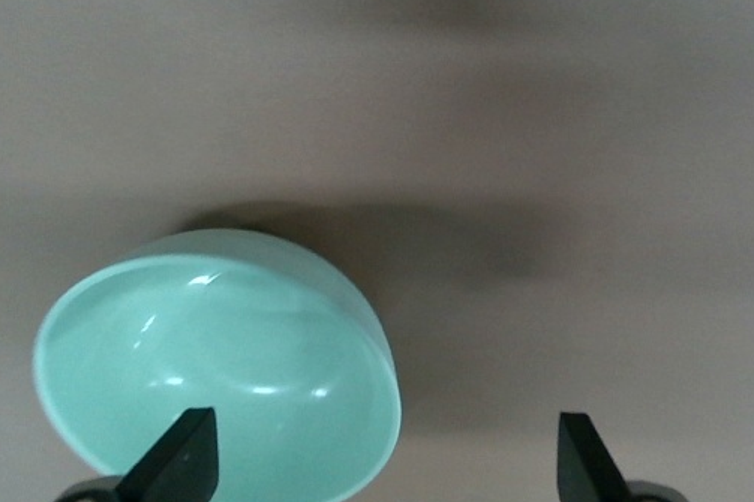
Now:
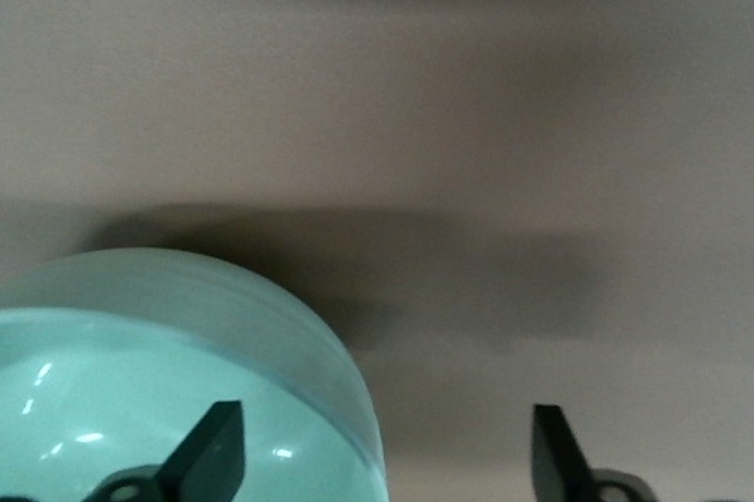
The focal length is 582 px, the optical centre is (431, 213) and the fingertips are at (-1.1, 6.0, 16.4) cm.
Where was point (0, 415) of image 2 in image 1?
[114, 353]
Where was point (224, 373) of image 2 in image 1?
[272, 335]
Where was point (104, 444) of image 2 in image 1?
[184, 383]
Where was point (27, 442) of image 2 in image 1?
[134, 375]
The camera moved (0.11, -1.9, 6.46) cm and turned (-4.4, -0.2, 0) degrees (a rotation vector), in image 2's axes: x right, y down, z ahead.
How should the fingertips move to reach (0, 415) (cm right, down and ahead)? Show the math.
Match in image 1: (114, 353)
Lens distortion: small
With the camera's turn undone = (114, 353) rotated by (4.4, 0.2, 0) degrees = (121, 306)
Disparity in x = 121 - 0 = 121 px
Pixels from centre = 121 - 431 = -310 px
Depth = (focal length * move right - pixels from centre * move ahead) / disparity = (582 * 0.11 - (-310) * 6.46) / 121 = (64.02 - (-2002.6)) / 121 = 2066.62 / 121 = 17.1 cm
Right of the camera = (x - centre x) * depth / focal length = (0 - 431) * 17.1 / 582 = -12.7 cm
Down from the camera = (y - centre y) * depth / focal length = (415 - 213) * 17.1 / 582 = 5.9 cm
From the fingertips = (right, down, depth) - fingertips = (-12.7, 5.9, 17.1) - (-1.1, 6.0, 16.4) = (-11.6, -0.1, 0.7) cm
Would closing now pinch that exact spot? no
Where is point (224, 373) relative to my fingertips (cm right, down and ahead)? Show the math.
Match in image 1: (272, 335)
Lens distortion: small
With the camera's turn undone = (272, 335) rotated by (4.4, 0.2, 0) degrees = (276, 289)
Disparity in y = 289 - 373 = -84 px
Pixels from centre = 289 - 213 = 76 px
Depth = (focal length * move down - pixels from centre * move ahead) / disparity = (582 * (-1.9) - 76 * 6.46) / (-84) = (-1105.8 - 490.96) / (-84) = -1596.76 / (-84) = 19.0 cm
Right of the camera = (x - centre x) * depth / focal length = (224 - 431) * 19.0 / 582 = -6.8 cm
Down from the camera = (y - centre y) * depth / focal length = (373 - 213) * 19.0 / 582 = 5.2 cm
From the fingertips = (right, down, depth) - fingertips = (-6.8, 5.2, 19.0) - (-1.1, 6.0, 16.4) = (-5.7, -0.8, 2.6) cm
Would closing now pinch that exact spot? no
